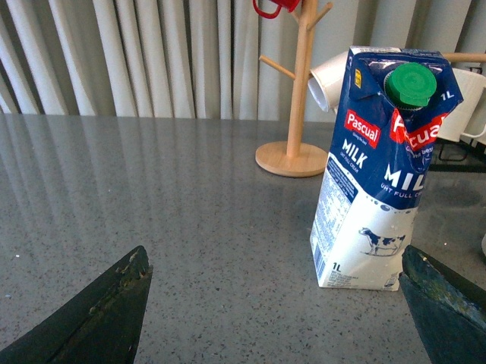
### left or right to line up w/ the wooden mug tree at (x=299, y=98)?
right

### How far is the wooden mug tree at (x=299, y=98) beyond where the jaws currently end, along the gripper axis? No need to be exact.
~38 centimeters

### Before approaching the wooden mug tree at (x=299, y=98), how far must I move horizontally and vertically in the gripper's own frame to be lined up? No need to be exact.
right 8 centimeters, down 4 centimeters

